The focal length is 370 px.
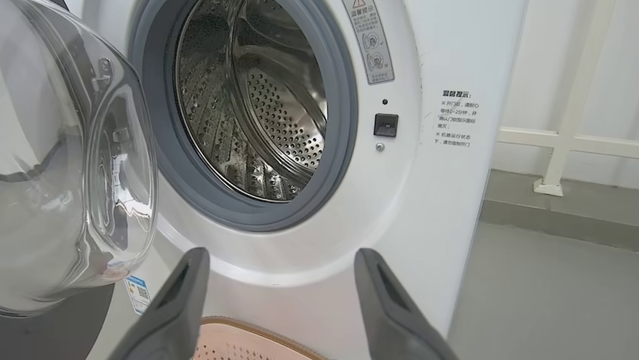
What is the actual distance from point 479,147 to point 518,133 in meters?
0.830

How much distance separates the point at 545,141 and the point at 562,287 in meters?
0.387

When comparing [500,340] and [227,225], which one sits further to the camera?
[500,340]

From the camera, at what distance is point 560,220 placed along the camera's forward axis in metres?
1.065

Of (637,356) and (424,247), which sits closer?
(424,247)

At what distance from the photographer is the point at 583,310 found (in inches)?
31.71

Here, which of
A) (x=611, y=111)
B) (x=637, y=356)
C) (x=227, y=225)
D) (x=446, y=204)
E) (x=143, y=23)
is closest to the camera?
(x=446, y=204)

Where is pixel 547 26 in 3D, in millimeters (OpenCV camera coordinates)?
(573, -390, 1023)

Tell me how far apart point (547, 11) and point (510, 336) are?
80.1 cm

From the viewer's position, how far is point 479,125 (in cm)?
32.3

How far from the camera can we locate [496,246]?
3.323 ft

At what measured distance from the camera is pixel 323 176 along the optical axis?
1.365ft

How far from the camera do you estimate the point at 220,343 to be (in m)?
0.558

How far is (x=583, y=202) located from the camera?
1101mm

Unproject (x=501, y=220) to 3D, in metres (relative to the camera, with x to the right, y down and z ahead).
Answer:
(0.496, 0.113, 1.086)

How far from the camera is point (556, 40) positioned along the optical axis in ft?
3.366

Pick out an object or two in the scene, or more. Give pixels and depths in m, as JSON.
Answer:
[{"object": "drum", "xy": [255, 101], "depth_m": 0.763}, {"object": "white railing", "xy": [577, 80], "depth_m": 0.981}]

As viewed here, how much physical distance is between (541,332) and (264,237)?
59.5 centimetres
